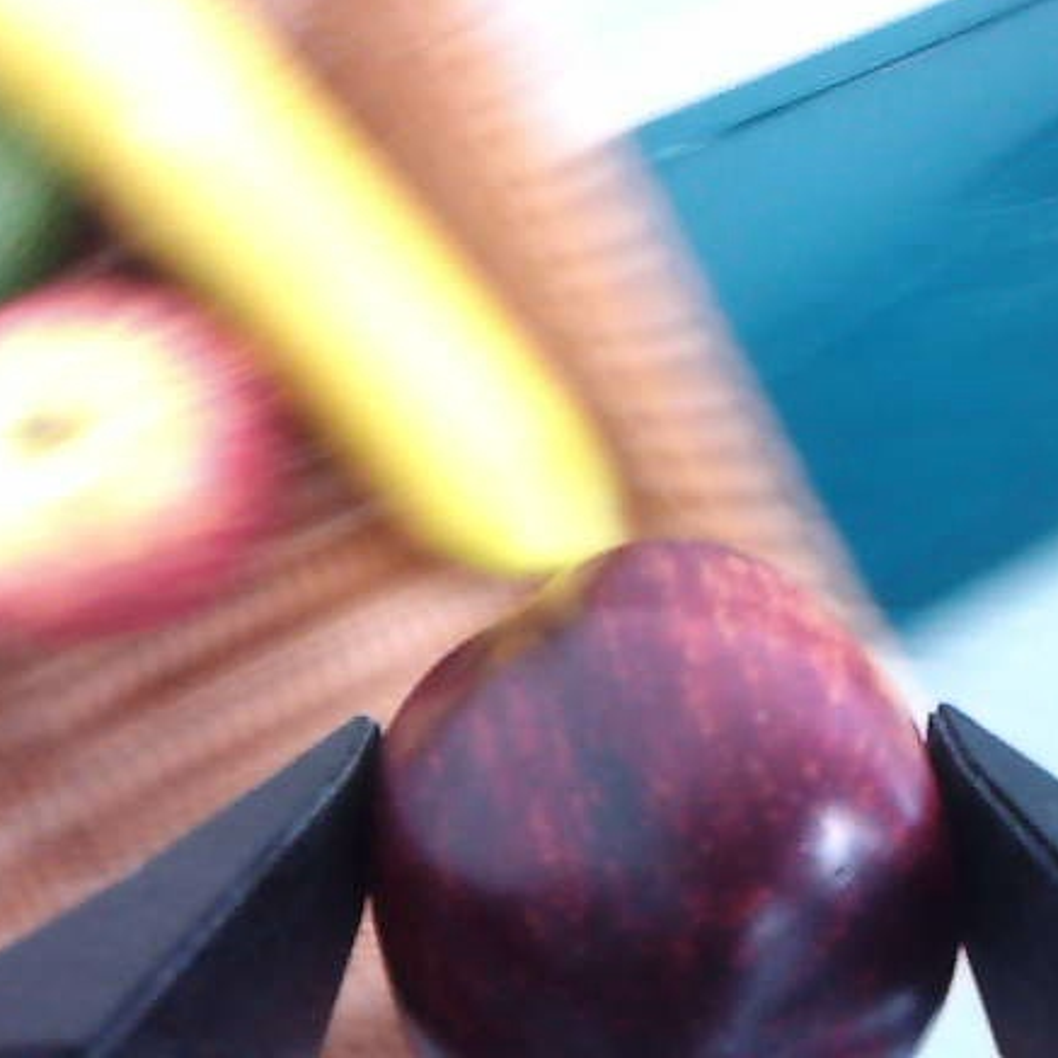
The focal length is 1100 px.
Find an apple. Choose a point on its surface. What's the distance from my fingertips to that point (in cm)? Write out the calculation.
Where the fingertips would meet: at (668, 742), depth ≈ 12.3 cm
Apple: at (659, 838), depth ≈ 9.6 cm
Ahead = object depth − fingertip depth = 9.6 − 12.3 = -2.7 cm
Right of the fingertips ≈ -0.1 cm
Down from the fingertips ≈ 0.2 cm
Total distance = √(ahead² + right² + down²) = √((-2.7)² + (-0.1)² + 0.2²) = 2.7 cm
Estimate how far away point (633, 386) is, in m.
0.24
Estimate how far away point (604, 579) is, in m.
0.12
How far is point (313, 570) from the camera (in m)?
0.27
